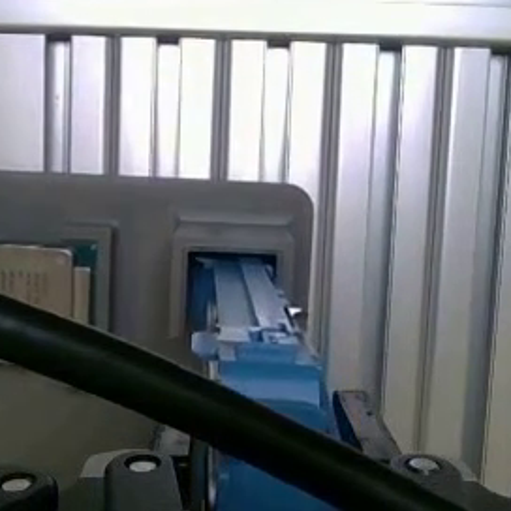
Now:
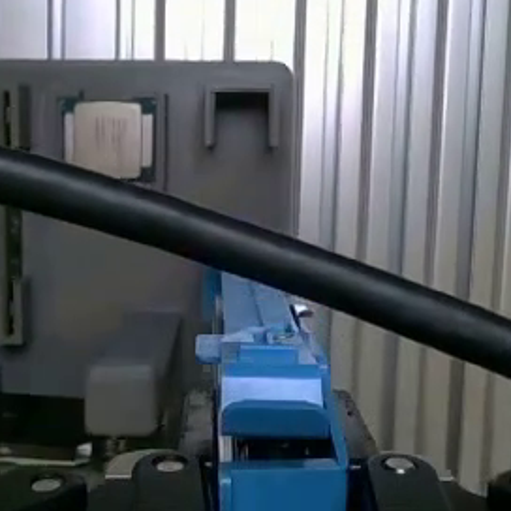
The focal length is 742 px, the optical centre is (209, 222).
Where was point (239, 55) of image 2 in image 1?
[229, 167]
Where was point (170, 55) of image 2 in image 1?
[124, 168]
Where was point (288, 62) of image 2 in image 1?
[304, 180]
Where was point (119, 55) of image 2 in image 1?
[49, 165]
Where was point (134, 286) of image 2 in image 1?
out of view
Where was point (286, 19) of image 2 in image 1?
[302, 114]
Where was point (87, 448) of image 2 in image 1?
out of view
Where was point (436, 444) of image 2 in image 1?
out of view
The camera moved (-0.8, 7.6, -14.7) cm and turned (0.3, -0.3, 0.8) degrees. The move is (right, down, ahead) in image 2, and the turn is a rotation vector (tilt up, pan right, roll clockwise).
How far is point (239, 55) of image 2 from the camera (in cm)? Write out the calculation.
Match in image 1: (229, 167)
Lens distortion: small
Corrected for the turn = (229, 167) rotated by (-0.3, 0.3, -0.8) degrees = (232, 171)
Disparity in y = 171 - 55 = 116 px
Pixels from centre = 171 - 222 = -51 px
Depth = (focal length * move down - pixels from centre * move ahead) / disparity = (742 * 7.6 - (-51) * (-14.7)) / 116 = (5639.2 - 749.7) / 116 = 4889.5 / 116 = 42.2 cm
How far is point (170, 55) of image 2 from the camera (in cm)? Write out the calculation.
Match in image 1: (124, 168)
Lens distortion: small
Corrected for the turn = (124, 168) rotated by (-0.3, 0.3, -0.8) degrees = (127, 173)
Disparity in y = 173 - 55 = 118 px
Pixels from centre = 173 - 222 = -49 px
Depth = (focal length * move down - pixels from centre * move ahead) / disparity = (742 * 7.6 - (-49) * (-14.7)) / 118 = (5639.2 - 720.3) / 118 = 4918.9 / 118 = 41.7 cm
